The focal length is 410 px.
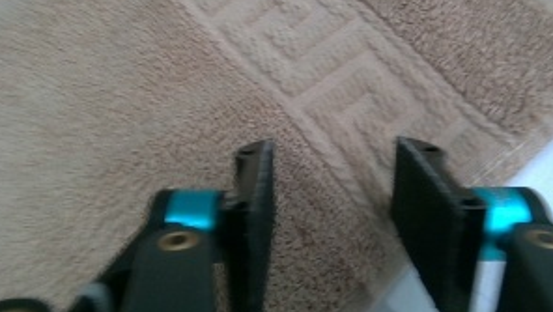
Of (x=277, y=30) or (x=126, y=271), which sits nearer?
(x=126, y=271)

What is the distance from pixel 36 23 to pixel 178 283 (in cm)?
13.2

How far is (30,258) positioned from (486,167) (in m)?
0.125

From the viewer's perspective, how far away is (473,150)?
11.0 centimetres

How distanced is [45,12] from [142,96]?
5.7cm

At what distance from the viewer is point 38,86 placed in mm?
138

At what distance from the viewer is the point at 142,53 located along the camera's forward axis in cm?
13.8

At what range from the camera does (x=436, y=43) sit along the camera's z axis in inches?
4.87

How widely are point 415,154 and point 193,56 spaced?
0.083 m

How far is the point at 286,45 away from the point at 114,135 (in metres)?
0.061

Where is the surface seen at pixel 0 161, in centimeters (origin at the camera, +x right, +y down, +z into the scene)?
(-8.6, 0.2, 13.0)

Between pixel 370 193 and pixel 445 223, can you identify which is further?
pixel 370 193

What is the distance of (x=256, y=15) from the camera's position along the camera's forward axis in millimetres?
137

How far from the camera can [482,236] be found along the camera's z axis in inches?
2.68

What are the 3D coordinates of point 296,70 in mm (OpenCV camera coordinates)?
(6, -27, 127)

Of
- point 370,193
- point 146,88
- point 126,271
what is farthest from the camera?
point 146,88

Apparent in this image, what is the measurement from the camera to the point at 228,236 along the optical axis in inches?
2.97

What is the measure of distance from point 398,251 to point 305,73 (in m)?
0.059

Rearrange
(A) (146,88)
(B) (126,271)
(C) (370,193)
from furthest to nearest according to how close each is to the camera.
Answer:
(A) (146,88), (C) (370,193), (B) (126,271)

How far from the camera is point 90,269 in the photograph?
9.7cm

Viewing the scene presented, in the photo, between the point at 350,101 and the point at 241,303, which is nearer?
the point at 241,303

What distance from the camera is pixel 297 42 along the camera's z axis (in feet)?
0.429

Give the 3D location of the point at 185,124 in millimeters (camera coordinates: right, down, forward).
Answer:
(-28, -10, 125)
